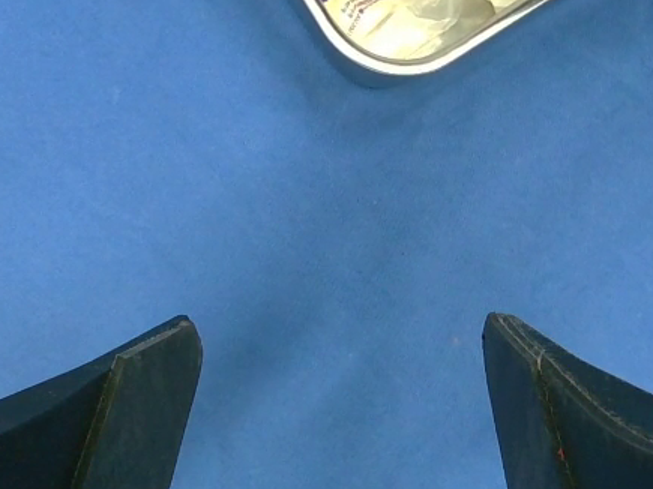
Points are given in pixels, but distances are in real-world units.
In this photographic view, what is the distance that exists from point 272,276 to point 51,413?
5.40 inches

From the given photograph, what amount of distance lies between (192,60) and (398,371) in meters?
0.139

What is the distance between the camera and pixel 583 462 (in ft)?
0.267

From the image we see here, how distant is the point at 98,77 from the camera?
0.218m

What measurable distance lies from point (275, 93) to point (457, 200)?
0.080 meters

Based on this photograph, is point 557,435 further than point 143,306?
No

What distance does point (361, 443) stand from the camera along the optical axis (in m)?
0.222

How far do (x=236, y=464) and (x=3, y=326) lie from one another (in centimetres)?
9.6

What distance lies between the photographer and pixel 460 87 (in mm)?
230

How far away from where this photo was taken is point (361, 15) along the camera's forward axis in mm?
208

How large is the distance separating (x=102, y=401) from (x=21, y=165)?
14.8cm

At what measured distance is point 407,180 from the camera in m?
0.227

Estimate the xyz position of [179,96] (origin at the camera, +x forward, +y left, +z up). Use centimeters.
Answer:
(22.0, 5.3, 5.4)

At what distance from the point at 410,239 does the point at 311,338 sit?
0.053 m

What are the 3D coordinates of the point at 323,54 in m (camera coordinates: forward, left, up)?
(0.225, 0.001, 0.072)

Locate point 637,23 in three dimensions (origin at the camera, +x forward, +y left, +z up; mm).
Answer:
(237, -130, 93)

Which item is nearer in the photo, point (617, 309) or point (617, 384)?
point (617, 384)

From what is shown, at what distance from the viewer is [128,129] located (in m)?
0.218

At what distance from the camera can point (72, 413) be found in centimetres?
8.7

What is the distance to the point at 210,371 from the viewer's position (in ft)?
0.718
